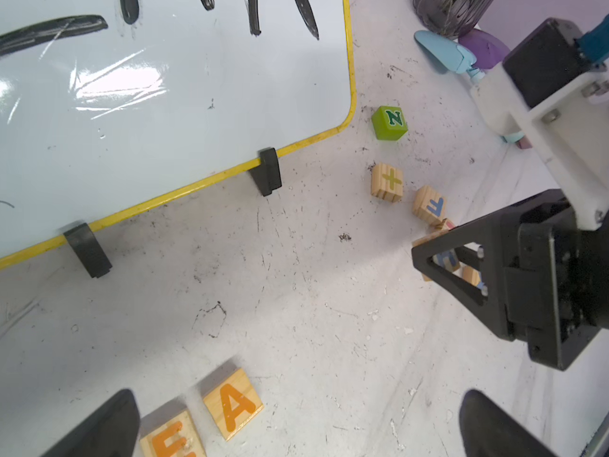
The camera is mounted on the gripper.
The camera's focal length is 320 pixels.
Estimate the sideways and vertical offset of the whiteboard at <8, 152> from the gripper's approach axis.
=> You'd move 159 millimeters left and 44 millimeters up.
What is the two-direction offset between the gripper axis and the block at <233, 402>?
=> It's 46 millimeters left and 103 millimeters down in the gripper's frame.
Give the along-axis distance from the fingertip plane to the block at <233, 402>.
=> Around 77 millimeters forward.
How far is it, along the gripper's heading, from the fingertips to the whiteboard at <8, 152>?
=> About 109 millimeters, forward only.
